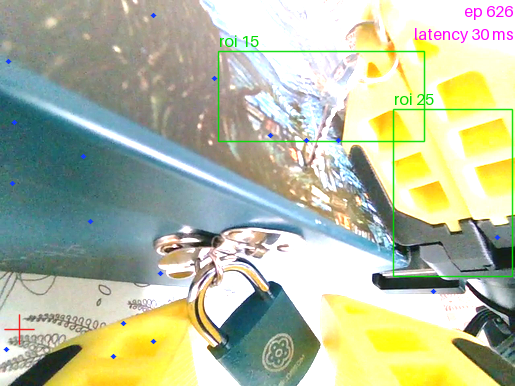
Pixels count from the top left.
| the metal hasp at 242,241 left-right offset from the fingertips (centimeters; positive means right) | -0.5 |
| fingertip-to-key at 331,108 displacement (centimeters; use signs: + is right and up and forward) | [+1.4, +5.8, +0.3] |
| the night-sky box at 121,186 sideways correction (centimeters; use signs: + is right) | -2.2 |
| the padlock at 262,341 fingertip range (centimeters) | 1.4 |
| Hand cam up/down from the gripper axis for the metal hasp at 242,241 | up |
